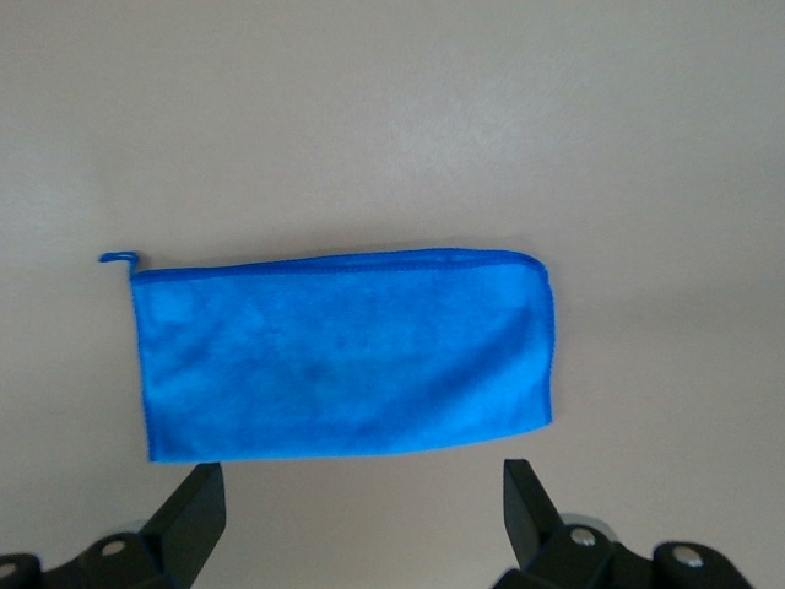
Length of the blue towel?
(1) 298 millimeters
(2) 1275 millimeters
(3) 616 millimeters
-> 1
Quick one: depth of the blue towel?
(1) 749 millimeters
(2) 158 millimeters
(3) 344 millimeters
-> 3
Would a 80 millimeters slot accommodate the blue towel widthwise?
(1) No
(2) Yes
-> 1
